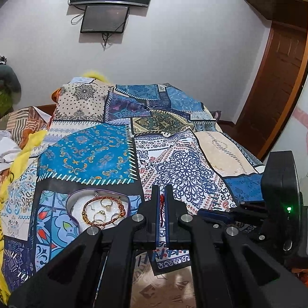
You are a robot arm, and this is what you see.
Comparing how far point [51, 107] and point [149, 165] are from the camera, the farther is point [51, 107].
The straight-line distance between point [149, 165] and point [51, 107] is 81.0 centimetres.
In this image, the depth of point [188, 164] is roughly 27.5 centimetres.
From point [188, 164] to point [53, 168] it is 26.7 centimetres.
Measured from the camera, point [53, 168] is 23.8 centimetres away.
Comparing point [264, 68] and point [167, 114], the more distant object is point [264, 68].
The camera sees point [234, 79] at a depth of 159.6 centimetres.
